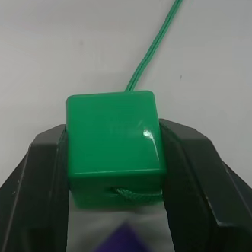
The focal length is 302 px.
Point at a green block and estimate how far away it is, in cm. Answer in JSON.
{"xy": [112, 144], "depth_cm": 8.5}
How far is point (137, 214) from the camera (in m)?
0.10
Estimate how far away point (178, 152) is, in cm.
7.3
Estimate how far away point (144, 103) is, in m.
0.09
